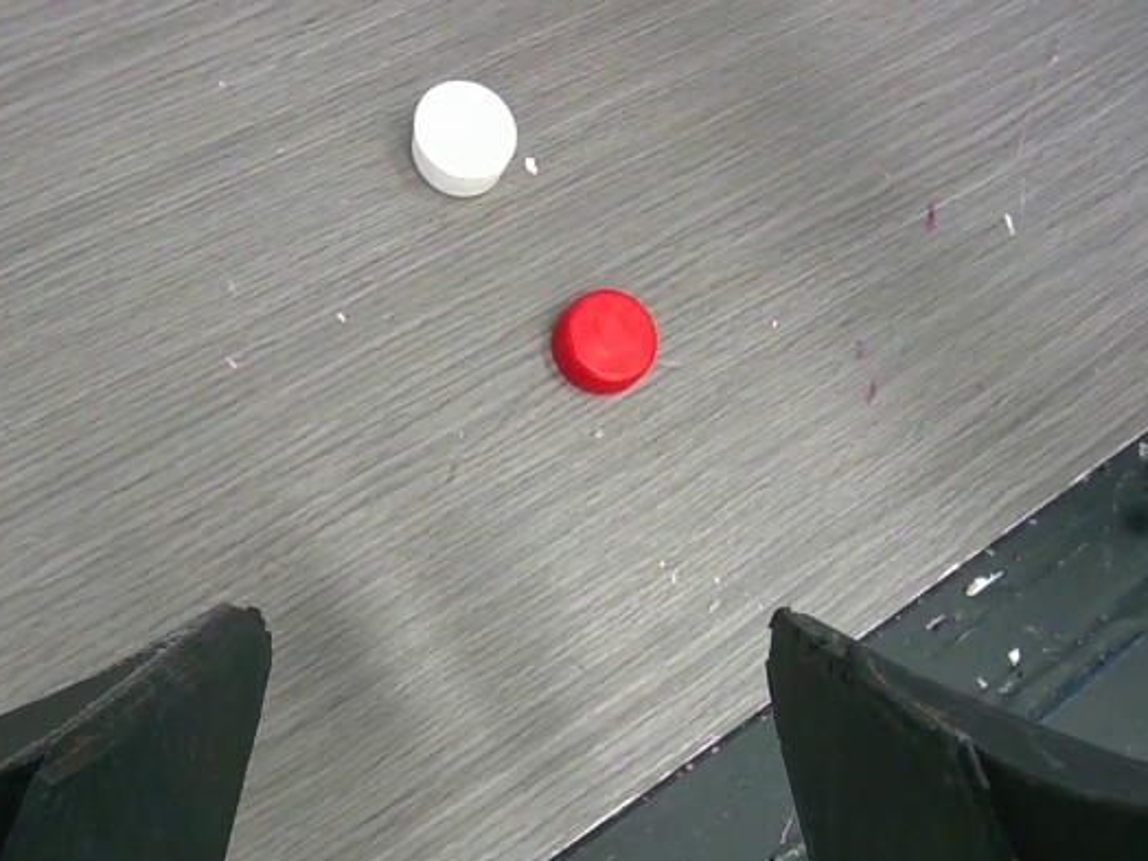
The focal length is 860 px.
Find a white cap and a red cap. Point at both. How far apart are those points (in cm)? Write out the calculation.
White cap: at (465, 136), depth: about 25.8 cm
Red cap: at (605, 338), depth: about 26.4 cm
Gap across the image: about 7.3 cm
Depth gap = 26.4 - 25.8 = 0.6 cm
Total distance = sqrt(gap across the image^2 + depth gap^2) = sqrt(7.3^2 + 0.6^2) = 7.3 cm
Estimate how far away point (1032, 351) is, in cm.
31.8
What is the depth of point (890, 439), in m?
0.299
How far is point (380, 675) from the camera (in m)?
0.249
